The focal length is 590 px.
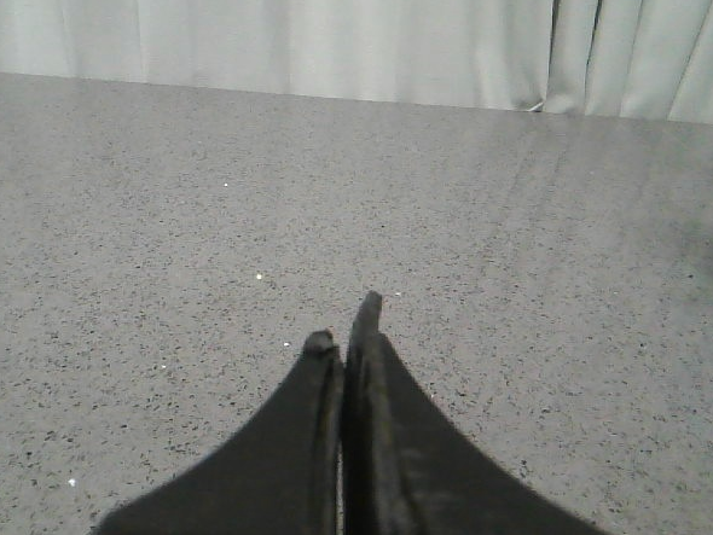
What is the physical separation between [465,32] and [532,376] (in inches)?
20.83

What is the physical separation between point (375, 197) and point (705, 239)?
295mm

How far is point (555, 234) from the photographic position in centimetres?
51.4

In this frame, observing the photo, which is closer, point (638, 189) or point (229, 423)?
point (229, 423)

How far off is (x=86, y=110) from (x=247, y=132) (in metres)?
0.18

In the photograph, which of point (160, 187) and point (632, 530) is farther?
point (160, 187)

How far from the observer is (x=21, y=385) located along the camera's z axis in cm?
32.3

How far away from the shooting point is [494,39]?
75.3 centimetres

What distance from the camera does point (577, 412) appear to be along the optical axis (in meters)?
0.34

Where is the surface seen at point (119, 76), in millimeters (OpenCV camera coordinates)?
(-305, -246, 755)

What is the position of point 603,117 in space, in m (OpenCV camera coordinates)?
(0.335, -0.203, 0.801)

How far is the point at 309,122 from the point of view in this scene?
2.277 ft

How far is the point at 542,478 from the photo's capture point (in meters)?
0.30

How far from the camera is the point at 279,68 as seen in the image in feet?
2.50

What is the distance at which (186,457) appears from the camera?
0.29 m

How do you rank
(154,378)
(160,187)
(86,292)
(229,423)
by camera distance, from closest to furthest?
(229,423) < (154,378) < (86,292) < (160,187)

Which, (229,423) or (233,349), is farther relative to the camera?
(233,349)

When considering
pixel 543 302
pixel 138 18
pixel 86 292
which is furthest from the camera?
pixel 138 18

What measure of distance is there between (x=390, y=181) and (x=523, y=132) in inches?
9.61

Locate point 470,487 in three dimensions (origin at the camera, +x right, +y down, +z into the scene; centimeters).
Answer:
(1.3, 2.5, 7.0)

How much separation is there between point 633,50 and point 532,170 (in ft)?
0.94

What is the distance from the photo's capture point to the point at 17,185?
0.51 m

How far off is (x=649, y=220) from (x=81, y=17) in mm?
680
